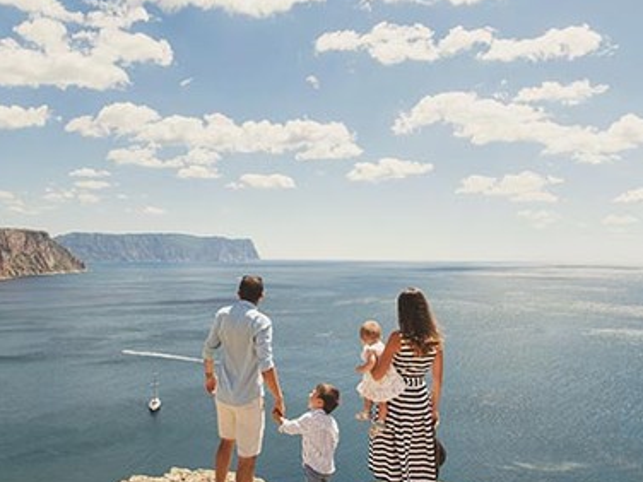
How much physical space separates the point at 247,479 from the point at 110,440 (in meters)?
35.4

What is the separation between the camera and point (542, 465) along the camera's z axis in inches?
1397

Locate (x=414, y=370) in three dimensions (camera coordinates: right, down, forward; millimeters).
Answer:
(1255, 1761, 8344)

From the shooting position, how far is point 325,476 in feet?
30.1

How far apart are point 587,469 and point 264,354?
32446 millimetres

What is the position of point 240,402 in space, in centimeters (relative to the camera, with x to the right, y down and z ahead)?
(-117, 233, 878)

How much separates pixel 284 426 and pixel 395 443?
5.26 feet

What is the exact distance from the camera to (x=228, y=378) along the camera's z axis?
877cm

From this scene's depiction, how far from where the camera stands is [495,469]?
35.2 meters

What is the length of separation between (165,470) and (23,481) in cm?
745

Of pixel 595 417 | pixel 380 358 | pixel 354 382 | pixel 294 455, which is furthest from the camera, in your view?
pixel 354 382

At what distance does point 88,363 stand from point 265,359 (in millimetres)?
66222

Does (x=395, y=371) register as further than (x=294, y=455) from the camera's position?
No

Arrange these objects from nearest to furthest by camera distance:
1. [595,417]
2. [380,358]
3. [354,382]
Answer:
1. [380,358]
2. [595,417]
3. [354,382]

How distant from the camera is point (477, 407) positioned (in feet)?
159

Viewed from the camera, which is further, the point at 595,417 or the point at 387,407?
the point at 595,417

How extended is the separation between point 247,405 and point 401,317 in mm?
2697

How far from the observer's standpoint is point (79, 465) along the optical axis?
35.3 metres

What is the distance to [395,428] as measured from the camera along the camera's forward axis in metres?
8.70

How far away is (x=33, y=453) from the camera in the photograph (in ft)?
123

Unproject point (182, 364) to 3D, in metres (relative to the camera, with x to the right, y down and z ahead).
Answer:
(-15.16, 13.57, 66.35)

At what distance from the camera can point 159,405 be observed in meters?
48.8

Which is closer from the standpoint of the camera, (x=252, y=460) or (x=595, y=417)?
(x=252, y=460)
